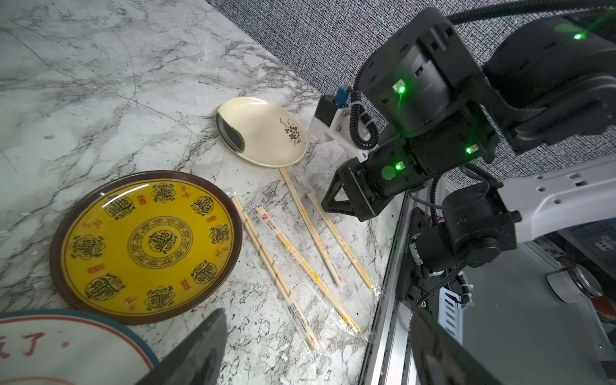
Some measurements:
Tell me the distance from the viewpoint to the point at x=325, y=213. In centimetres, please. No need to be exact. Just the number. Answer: 33
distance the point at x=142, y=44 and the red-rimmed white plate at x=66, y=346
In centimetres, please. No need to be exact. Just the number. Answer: 40
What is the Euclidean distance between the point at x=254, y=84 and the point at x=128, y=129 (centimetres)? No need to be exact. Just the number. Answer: 24
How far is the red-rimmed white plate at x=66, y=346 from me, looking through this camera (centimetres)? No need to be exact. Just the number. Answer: 15
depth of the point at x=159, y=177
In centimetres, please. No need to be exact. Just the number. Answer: 24
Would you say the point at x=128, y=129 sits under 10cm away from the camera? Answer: No.
